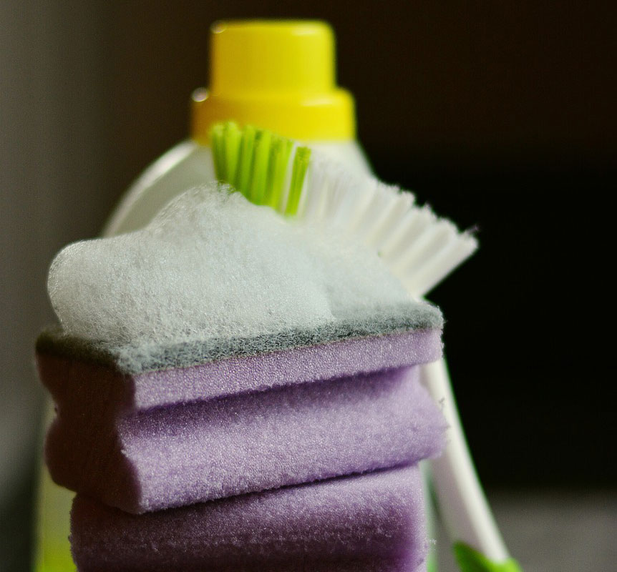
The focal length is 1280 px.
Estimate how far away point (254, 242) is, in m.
0.291
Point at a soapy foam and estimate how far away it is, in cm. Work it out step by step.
Position in the image: (217, 277)
Edges: (48, 283), (389, 272)
Apparent span = sqrt((389 - 48)**2 + (283 - 272)**2) = 341 px
True span ~ 7.5 cm
Distance from the camera = focal length * true span / apparent span = 1280 * 7.5 / 341 = 28.2 cm
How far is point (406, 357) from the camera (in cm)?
28.7
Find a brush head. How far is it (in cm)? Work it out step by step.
Position in the image: (340, 204)
Edges: (211, 137), (460, 262)
Apparent span = sqrt((460 - 211)**2 + (262 - 137)**2) = 279 px
True span ~ 7.2 cm
Distance from the camera = focal length * true span / apparent span = 1280 * 7.2 / 279 = 33.0 cm
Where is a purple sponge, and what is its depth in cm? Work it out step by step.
Position in the image: (225, 370)
Edges: (42, 379), (440, 350)
Apparent span = sqrt((440 - 42)**2 + (379 - 350)**2) = 399 px
True span ~ 8.5 cm
Distance from the camera = focal length * true span / apparent span = 1280 * 8.5 / 399 = 27.3 cm
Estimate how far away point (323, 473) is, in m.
0.281
